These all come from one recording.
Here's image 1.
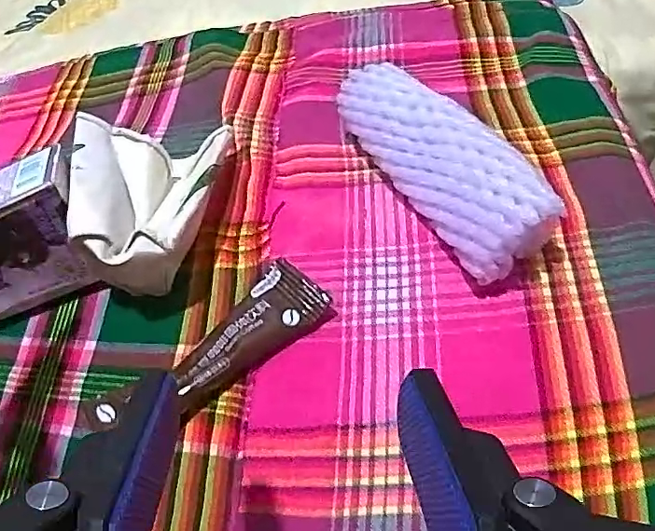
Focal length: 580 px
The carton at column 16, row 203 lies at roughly 0.19 m from the camera.
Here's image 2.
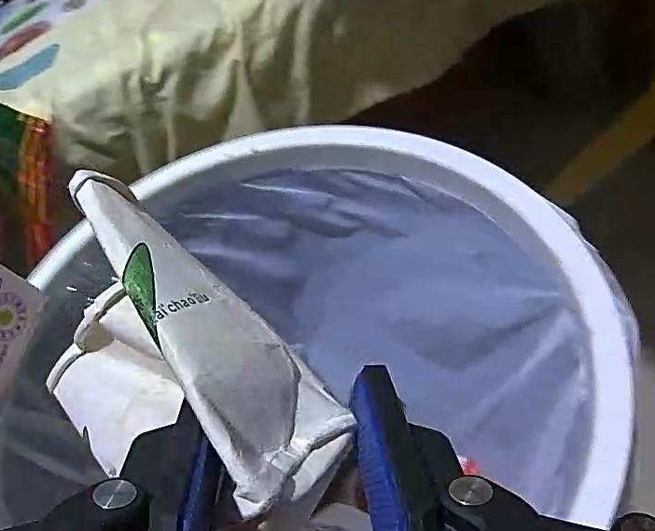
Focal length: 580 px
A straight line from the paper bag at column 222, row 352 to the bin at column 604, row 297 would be 0.12 m long.
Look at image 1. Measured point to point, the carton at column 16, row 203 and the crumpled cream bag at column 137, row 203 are 0.05 m apart.
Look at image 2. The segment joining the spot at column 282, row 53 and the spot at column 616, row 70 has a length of 0.67 m.
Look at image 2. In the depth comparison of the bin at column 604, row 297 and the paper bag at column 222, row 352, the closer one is the paper bag.
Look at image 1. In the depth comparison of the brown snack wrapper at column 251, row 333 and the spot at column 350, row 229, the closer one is the brown snack wrapper at column 251, row 333.
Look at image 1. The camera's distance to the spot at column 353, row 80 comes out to 0.24 m.
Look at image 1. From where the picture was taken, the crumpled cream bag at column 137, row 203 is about 0.21 m away.
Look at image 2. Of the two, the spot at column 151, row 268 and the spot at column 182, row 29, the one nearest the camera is the spot at column 151, row 268.
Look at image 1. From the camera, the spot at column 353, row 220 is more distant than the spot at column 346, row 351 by 0.04 m.
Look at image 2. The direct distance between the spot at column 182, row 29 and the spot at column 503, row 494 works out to 0.58 m.
